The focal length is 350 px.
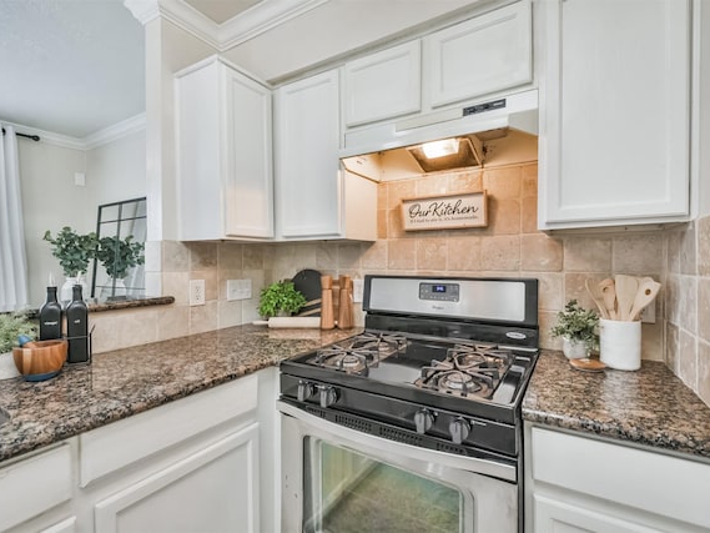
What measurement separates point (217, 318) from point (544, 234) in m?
1.60

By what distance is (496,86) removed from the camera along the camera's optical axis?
1.19 meters

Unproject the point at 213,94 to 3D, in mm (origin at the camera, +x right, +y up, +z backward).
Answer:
(-613, 752, -1544)

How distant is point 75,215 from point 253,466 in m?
3.94

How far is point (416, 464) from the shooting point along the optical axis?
957mm

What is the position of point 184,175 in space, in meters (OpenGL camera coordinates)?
(-0.79, 0.42, -1.64)

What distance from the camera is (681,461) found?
27.4 inches

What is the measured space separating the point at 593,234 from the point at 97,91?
343cm

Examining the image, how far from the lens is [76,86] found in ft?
8.70

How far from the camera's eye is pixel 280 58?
1705 mm

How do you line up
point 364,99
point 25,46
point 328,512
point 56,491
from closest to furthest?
point 56,491 < point 328,512 < point 364,99 < point 25,46

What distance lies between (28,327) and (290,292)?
1023mm

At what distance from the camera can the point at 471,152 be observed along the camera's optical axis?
1420mm

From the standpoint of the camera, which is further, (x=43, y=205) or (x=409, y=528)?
(x=43, y=205)

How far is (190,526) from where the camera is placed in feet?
3.42

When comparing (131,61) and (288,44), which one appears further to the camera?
(131,61)

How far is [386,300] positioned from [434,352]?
0.39 meters

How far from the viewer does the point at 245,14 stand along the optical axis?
1.62 m

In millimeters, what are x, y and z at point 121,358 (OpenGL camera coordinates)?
(-864, -343, -1323)

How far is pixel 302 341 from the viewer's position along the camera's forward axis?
5.15 ft

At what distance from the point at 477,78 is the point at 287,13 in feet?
2.83

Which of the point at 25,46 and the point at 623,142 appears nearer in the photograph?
the point at 623,142

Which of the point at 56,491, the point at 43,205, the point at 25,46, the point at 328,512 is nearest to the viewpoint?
the point at 56,491
